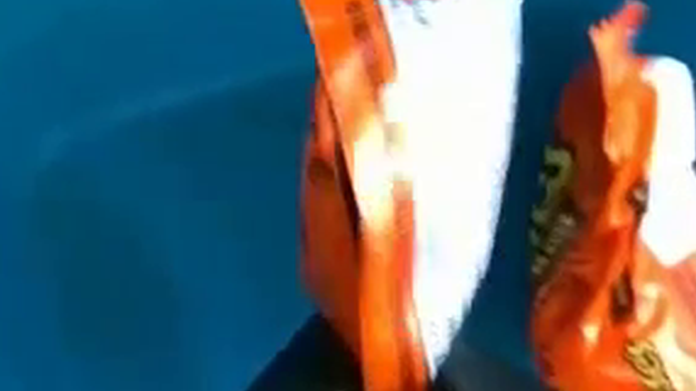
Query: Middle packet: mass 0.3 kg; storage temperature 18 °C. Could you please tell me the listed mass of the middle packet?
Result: 0.3 kg
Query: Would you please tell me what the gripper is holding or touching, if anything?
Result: A dark shape at the bottom, possibly part of the gripper, meets the middle orange packet, but it's unclear whether it is holding it.
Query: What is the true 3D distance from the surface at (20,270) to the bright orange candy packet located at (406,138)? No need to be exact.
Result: Roughly 9 centimetres.
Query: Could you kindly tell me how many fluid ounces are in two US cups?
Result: 16 US fluid ounces
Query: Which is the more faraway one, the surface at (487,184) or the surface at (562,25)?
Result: the surface at (562,25)
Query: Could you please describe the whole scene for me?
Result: Two shiny orange packets with white areas are seen close up against a blue surface. One is near the middle and the other is at the right edge, with some dark lettering visible on them. The picture is blurry, and something dark shows at the bottom.
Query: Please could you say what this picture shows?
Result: It shows a blurry close-up of two orange and white packets against a blue background.
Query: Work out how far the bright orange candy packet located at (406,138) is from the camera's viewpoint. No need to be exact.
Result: Roughly 8 centimetres.
